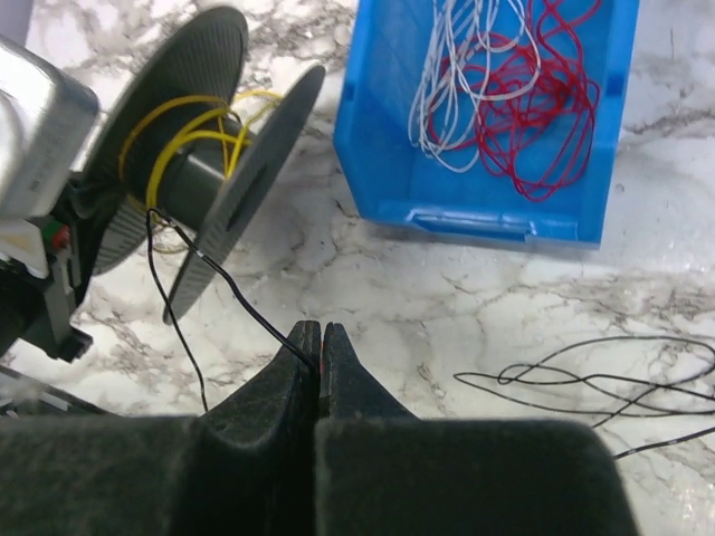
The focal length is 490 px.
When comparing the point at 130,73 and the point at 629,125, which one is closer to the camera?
the point at 629,125

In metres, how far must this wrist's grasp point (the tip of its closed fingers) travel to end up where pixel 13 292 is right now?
0.114

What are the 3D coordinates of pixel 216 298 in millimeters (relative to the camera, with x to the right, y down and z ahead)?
(-135, 29, 458)

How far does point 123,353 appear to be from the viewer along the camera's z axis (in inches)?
19.74

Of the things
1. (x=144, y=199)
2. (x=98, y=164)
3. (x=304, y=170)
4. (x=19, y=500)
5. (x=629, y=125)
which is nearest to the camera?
(x=19, y=500)

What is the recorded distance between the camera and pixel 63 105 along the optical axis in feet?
0.385

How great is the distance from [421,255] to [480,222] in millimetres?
78

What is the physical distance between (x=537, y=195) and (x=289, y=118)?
179 mm

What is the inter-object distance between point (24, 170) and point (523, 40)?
342 millimetres

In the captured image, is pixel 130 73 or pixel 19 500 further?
pixel 130 73

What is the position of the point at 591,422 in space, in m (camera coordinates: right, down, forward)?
(0.152, 0.101, 0.319)

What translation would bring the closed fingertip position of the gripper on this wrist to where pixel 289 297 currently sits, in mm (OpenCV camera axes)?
(-49, 6, 275)

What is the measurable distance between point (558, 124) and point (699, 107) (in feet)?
0.274

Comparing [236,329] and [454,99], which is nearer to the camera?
[454,99]

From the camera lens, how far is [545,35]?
34.1 cm

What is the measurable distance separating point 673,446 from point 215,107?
13.81 inches

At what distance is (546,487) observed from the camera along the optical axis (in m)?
0.031

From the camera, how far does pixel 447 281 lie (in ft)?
1.208

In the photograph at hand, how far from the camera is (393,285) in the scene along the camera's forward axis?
0.385 m

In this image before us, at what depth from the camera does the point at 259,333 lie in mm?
433

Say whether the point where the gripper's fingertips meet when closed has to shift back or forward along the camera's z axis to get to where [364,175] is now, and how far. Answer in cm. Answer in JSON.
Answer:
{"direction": "forward", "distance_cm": 16.2}

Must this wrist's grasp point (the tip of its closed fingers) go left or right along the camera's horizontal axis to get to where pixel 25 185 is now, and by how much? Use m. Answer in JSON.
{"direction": "left", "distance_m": 0.075}

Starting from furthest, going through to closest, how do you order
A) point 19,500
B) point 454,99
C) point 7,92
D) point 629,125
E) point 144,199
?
point 454,99, point 629,125, point 144,199, point 7,92, point 19,500

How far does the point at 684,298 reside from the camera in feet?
1.003

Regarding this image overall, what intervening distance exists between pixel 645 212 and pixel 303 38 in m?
0.323

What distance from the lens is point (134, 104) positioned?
0.240m

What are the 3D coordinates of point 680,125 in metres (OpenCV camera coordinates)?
(0.208, -0.092, 0.317)
